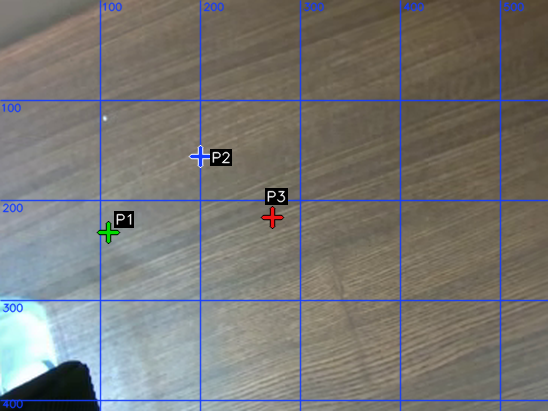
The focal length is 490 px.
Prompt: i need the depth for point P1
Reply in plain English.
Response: The photo places point P1 at a depth of 40.1 cm.

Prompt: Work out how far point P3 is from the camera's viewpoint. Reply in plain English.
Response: The distance between the lens and point P3 is 37.1 cm.

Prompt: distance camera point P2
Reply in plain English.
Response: The camera's distance to point P2 comes out to 39.5 cm.

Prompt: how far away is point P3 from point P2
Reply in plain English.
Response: Measured in 3D, the distance from point P2 to point P3 is 7.8 cm.

